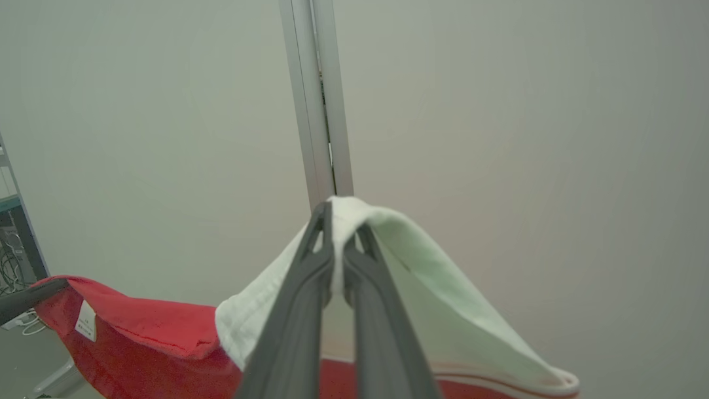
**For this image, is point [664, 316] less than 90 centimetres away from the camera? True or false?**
true

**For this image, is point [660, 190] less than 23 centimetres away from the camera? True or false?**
false

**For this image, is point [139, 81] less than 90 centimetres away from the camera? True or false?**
true

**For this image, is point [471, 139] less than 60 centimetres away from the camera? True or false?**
true

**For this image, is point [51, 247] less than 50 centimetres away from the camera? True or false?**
false

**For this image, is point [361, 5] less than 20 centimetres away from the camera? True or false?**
false

